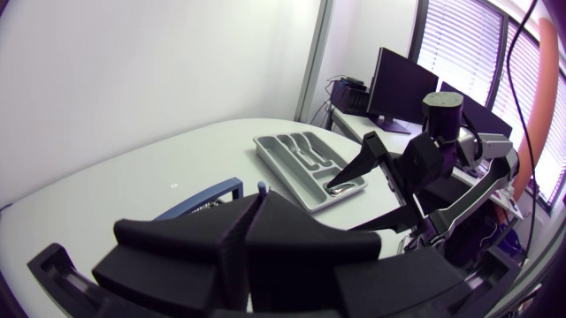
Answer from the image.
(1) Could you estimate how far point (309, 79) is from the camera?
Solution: 0.999 meters.
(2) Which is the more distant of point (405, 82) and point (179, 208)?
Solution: Point (405, 82).
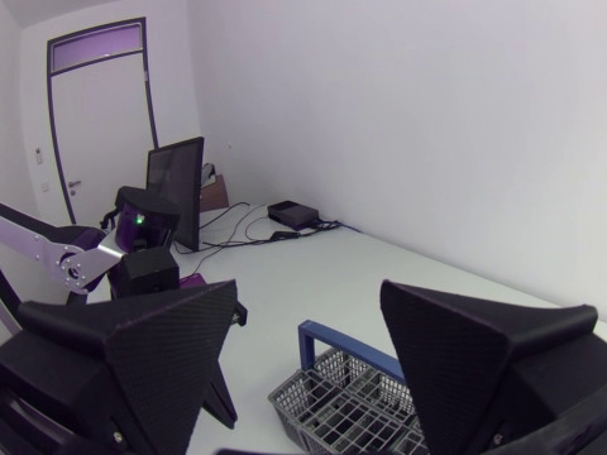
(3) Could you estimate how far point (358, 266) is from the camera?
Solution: 0.824 meters.
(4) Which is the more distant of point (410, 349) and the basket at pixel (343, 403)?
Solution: The basket at pixel (343, 403).
